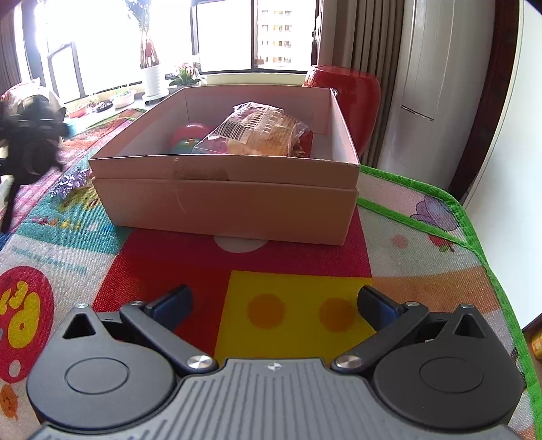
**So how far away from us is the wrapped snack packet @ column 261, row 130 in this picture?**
19.7 cm.

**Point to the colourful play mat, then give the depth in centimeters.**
column 298, row 315, 14.5 cm

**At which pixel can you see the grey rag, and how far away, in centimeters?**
Grey rag not found.

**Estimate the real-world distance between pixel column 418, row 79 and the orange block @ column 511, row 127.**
No orange block in this image.

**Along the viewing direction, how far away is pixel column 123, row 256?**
17.3 cm.

